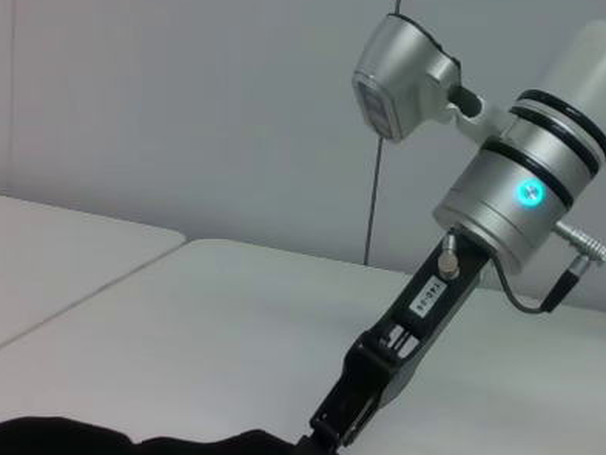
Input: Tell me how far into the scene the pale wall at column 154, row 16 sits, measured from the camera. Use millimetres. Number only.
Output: 866
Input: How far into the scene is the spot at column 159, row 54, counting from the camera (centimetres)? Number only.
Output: 87.6
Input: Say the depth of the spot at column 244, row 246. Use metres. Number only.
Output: 0.883
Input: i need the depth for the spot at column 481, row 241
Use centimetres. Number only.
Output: 44.7
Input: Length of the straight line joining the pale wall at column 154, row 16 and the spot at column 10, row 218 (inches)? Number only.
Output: 9.1
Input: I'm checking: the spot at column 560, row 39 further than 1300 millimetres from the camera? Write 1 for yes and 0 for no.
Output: 0
